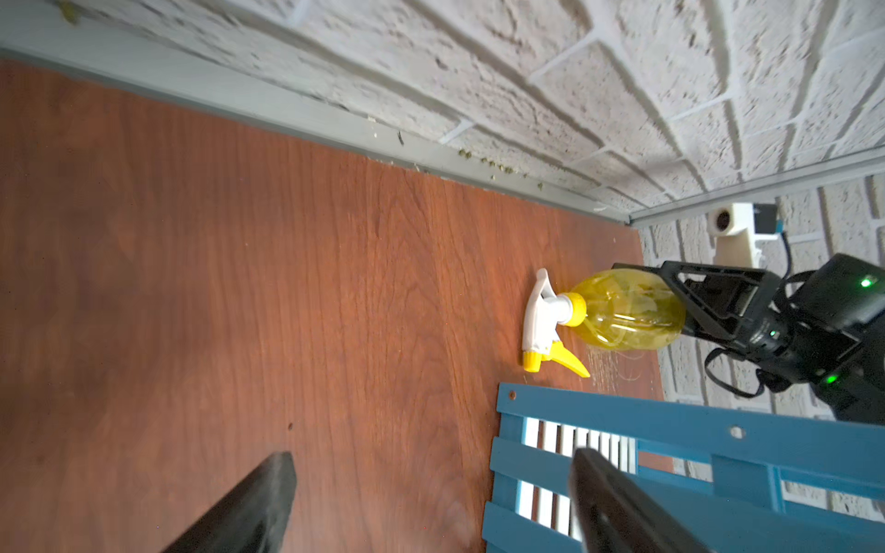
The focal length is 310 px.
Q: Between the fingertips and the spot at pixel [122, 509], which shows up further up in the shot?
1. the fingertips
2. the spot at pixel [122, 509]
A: 1.
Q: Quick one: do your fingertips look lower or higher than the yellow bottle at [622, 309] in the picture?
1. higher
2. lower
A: 2.
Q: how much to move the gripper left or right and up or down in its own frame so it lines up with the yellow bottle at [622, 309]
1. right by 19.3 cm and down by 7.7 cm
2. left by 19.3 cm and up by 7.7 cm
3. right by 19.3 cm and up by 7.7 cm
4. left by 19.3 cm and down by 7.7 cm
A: 1.
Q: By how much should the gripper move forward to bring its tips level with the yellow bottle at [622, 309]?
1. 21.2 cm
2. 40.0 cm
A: 1.
